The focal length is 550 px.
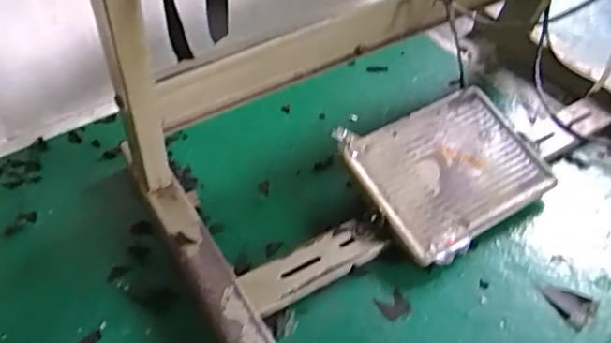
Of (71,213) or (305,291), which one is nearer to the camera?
(305,291)

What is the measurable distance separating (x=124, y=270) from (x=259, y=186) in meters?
0.245

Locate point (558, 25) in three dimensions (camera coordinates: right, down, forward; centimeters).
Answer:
(56.9, -32.7, 123.4)

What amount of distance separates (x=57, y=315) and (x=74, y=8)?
0.454 m

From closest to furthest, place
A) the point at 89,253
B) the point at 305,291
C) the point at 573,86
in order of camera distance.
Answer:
the point at 305,291 → the point at 89,253 → the point at 573,86

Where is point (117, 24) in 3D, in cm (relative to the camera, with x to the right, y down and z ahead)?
(-19.6, -15.3, 57.4)

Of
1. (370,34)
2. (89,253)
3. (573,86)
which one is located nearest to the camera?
(89,253)

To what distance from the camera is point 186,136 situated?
968mm

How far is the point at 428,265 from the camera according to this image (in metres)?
0.750

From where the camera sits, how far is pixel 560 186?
0.897m

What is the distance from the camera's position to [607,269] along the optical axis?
0.769m

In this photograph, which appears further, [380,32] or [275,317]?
[380,32]

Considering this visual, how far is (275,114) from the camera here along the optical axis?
1018mm

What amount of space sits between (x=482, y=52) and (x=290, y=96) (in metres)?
0.432

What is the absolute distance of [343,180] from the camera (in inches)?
35.08

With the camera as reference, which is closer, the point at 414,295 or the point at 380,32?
the point at 414,295

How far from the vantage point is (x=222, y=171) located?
3.016 ft

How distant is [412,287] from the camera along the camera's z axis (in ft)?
2.457

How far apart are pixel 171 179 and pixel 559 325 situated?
56.8 cm

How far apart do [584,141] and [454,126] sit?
241 mm

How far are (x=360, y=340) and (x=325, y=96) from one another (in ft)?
1.646

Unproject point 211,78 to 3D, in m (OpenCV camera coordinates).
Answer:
(-0.130, -0.129, 0.759)

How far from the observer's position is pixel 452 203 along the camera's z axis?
799 mm
